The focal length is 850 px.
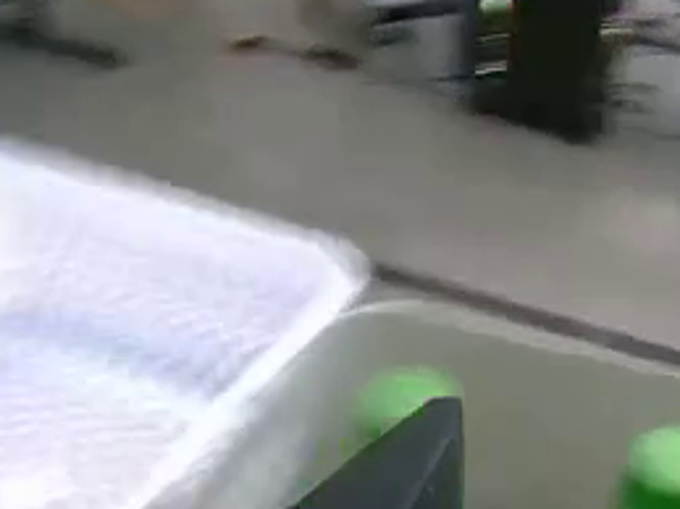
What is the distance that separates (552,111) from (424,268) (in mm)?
974

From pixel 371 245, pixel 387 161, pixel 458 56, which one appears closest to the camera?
pixel 371 245

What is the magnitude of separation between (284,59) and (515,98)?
88.3 centimetres

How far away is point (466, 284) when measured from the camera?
6.427ft

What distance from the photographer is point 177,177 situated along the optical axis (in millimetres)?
2364

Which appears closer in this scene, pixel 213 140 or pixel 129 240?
pixel 129 240

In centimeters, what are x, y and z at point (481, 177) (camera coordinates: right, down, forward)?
(41.2, -22.3, 243.1)

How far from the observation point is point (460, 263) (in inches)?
80.11

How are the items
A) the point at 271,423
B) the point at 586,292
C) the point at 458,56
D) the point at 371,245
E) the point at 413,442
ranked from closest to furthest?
the point at 413,442 → the point at 271,423 → the point at 586,292 → the point at 371,245 → the point at 458,56

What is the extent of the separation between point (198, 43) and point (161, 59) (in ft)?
0.663

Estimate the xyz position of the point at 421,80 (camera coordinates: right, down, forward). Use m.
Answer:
(0.298, -0.619, 3.049)

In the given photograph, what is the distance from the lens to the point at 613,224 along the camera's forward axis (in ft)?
7.253

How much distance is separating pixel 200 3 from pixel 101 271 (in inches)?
135.30

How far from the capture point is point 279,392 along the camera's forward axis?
0.240 meters

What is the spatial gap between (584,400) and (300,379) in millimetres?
90

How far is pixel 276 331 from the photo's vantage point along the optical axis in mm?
318

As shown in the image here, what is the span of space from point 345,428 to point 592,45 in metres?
2.496

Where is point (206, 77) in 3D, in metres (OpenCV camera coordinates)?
(-0.418, -0.581, 2.967)

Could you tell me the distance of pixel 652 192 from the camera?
7.759 ft

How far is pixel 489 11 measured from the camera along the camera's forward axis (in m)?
2.692

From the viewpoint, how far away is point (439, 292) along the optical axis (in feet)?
6.354

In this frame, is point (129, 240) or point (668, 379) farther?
point (129, 240)

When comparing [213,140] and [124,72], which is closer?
[213,140]
